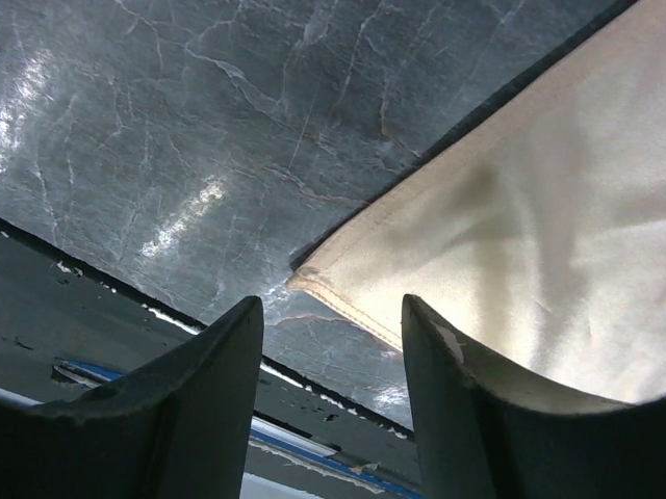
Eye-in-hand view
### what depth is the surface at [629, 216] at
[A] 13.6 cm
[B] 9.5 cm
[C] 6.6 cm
[A]

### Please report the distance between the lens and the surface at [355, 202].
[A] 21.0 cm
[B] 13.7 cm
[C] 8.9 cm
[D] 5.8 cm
[B]

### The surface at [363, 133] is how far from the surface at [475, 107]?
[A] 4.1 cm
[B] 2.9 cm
[B]

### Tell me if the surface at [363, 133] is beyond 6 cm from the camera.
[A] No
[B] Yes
[B]

